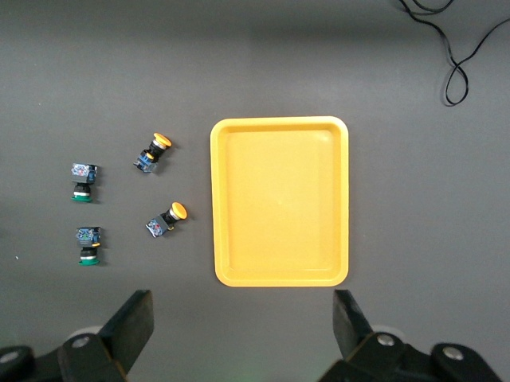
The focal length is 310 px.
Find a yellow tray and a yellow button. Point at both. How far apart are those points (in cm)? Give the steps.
Yellow tray: pixel (280, 169), depth: about 62.3 cm
Yellow button: pixel (178, 208), depth: about 62.1 cm
Difference across the image: about 22.2 cm
Depth difference = 62.3 - 62.1 = 0.2 cm
Total distance = sqrt(difference across the image^2 + depth difference^2) = sqrt(22.2^2 + 0.2^2) = 22.2 cm
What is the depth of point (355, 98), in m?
0.604
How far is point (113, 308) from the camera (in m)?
0.674
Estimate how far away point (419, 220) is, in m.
0.615
